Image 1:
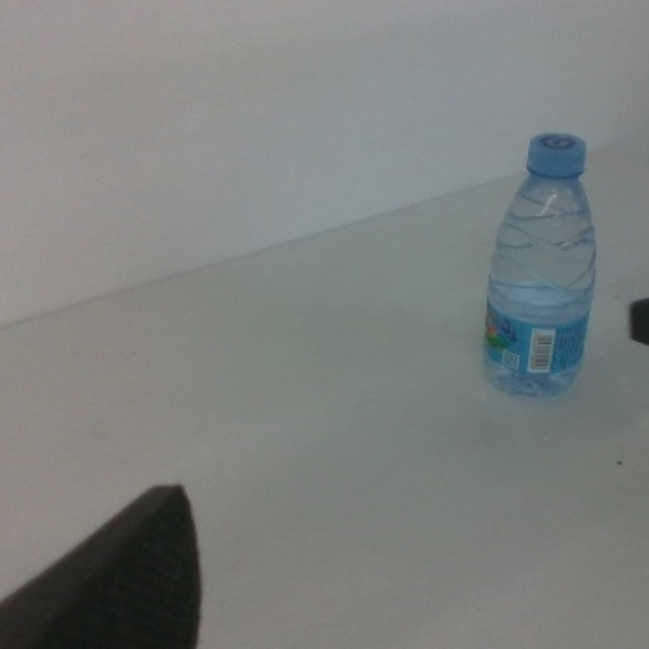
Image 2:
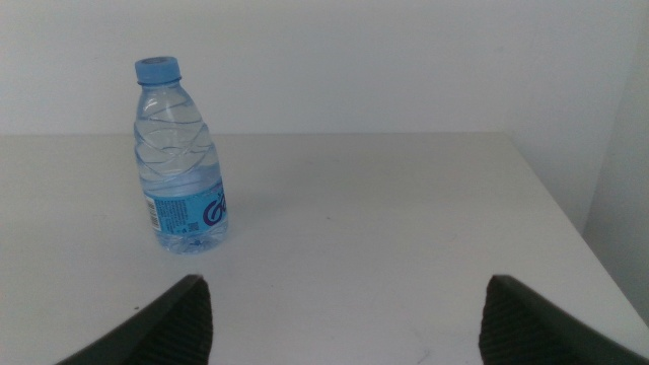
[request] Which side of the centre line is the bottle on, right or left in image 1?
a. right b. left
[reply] a
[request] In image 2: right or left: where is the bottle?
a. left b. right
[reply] a
